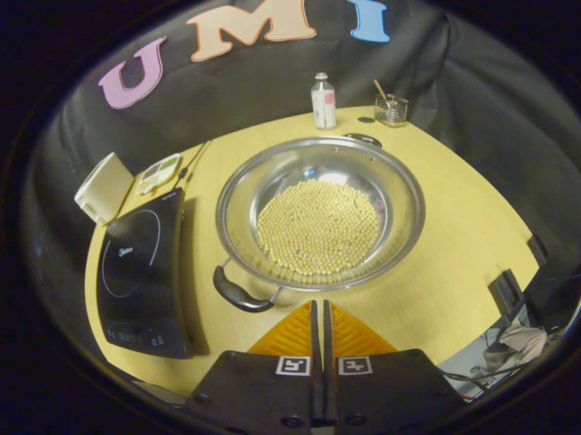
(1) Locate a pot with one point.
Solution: 320,211
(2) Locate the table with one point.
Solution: 463,242
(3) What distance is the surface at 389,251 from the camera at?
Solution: 20.5 centimeters
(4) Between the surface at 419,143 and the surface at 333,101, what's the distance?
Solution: 25.6 centimeters
